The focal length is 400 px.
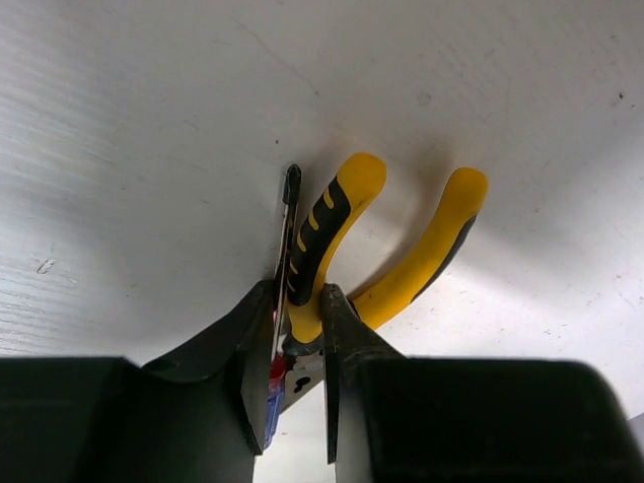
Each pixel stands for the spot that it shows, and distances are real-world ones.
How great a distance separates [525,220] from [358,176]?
0.093 meters

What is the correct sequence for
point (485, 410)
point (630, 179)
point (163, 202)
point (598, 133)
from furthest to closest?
point (630, 179) → point (598, 133) → point (163, 202) → point (485, 410)

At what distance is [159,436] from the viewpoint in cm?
4.1

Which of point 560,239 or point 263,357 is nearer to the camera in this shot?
point 263,357

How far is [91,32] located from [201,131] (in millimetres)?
30

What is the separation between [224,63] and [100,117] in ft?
0.105

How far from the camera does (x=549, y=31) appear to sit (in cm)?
10.8

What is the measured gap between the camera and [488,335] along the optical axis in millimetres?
229

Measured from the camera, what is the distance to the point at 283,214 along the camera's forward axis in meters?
0.128

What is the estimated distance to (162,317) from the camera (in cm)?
14.7

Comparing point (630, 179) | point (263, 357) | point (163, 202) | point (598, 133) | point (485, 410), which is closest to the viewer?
point (485, 410)

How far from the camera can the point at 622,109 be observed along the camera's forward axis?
13.5cm

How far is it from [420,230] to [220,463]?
10.9 centimetres

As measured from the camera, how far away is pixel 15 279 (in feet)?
0.386

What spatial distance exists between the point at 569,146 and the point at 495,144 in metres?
0.031

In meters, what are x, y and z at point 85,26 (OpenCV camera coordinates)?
(-0.048, -0.044, 0.080)

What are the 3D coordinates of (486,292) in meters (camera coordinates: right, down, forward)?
(0.080, 0.025, 0.195)

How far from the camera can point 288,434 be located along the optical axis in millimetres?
256

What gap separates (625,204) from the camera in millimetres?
174

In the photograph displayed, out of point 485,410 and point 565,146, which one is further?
point 565,146

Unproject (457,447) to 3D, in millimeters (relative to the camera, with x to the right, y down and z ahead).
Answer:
(10, 16, 30)

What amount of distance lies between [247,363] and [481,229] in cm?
11.9
